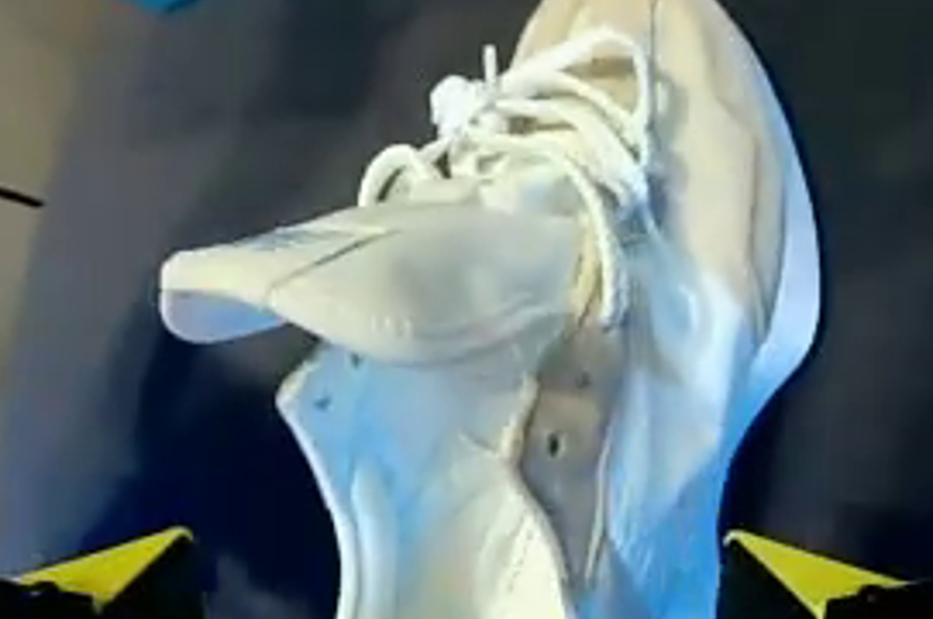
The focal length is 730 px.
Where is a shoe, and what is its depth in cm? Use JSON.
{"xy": [562, 297], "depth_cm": 15.0}
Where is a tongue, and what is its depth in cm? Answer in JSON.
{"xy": [394, 280], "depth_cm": 12.2}
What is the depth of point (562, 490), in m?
0.144
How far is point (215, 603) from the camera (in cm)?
38.0
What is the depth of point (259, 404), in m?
0.387
